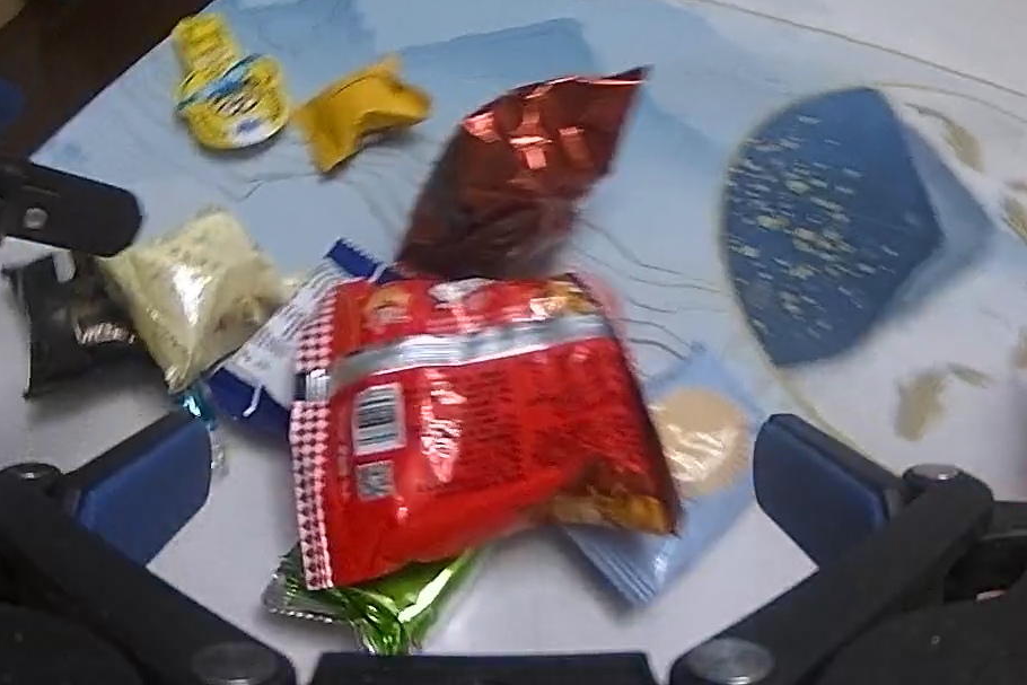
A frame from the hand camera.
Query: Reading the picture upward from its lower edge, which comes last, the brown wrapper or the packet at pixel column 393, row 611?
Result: The brown wrapper
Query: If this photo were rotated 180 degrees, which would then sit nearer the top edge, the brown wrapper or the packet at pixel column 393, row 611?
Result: The packet
